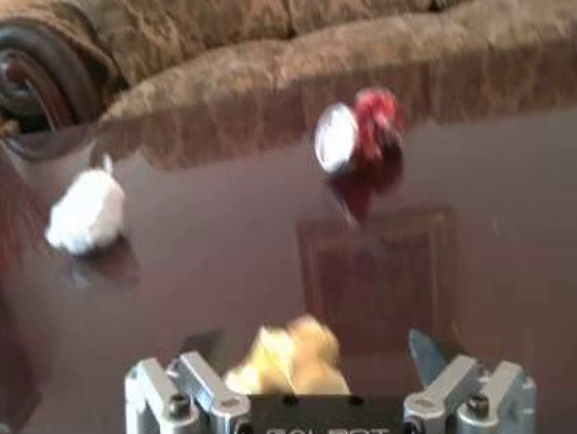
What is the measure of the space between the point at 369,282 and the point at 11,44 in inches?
51.24

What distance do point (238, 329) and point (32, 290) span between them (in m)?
0.199

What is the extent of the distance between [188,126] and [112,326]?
1.246 ft

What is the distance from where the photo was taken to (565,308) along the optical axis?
0.838 feet

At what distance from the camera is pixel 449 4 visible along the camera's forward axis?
1589mm

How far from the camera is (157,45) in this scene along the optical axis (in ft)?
4.692

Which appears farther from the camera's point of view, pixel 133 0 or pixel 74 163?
pixel 133 0

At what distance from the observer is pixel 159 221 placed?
0.432 meters

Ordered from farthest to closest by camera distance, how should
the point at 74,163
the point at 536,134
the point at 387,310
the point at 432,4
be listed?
the point at 432,4 > the point at 74,163 > the point at 536,134 > the point at 387,310

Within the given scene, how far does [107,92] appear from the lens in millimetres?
1311

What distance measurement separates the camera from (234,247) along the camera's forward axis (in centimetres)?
37.2

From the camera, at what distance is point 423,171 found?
16.68 inches

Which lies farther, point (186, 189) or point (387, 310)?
point (186, 189)

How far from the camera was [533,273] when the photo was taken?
0.284 metres

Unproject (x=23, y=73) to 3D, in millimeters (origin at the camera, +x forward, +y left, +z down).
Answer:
(1236, 746, -304)

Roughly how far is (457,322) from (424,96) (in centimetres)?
37.6

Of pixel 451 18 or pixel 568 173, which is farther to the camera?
pixel 451 18

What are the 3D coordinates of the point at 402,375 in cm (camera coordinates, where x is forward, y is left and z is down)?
(23.8, -6.1, 6.3)

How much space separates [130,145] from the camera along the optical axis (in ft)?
2.068

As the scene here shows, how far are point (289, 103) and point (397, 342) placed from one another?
46.4 centimetres

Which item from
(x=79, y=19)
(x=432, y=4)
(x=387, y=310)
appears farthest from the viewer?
(x=432, y=4)

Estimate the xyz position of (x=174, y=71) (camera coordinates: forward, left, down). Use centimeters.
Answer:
(133.8, 34.7, -33.1)
